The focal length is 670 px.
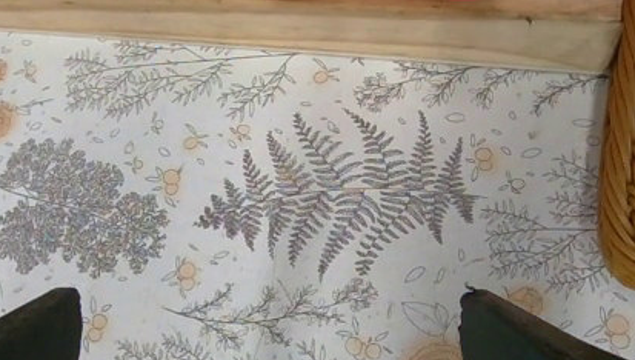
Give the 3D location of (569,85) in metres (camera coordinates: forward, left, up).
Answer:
(0.375, -0.136, 0.051)

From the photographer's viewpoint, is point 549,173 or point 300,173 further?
point 300,173

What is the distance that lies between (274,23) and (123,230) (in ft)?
0.493

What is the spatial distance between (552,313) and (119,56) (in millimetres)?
306

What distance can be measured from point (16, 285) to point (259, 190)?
0.534ft

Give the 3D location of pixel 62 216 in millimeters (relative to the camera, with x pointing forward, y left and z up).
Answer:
(406, 160, -22)

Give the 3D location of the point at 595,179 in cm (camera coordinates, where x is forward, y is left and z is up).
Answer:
(35.5, -14.3, 0.0)

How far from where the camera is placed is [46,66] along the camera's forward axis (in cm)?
44.7

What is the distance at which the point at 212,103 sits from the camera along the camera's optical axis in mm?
413

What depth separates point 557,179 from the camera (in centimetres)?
35.8

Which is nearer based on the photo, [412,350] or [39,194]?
[412,350]

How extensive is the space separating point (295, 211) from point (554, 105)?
15.1cm

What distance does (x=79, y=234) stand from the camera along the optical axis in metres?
0.400

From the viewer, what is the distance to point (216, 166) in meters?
0.398

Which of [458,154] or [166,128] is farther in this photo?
[166,128]

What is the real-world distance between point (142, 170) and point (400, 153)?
157 millimetres

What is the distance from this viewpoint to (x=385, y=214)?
0.369 m

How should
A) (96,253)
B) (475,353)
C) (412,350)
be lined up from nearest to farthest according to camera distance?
(475,353)
(412,350)
(96,253)

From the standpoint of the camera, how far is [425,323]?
345 millimetres

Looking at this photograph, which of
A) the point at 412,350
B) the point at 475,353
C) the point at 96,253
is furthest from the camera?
the point at 96,253

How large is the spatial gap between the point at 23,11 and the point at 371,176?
0.253 m

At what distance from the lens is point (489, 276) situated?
34.8 cm

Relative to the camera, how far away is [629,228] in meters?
0.283
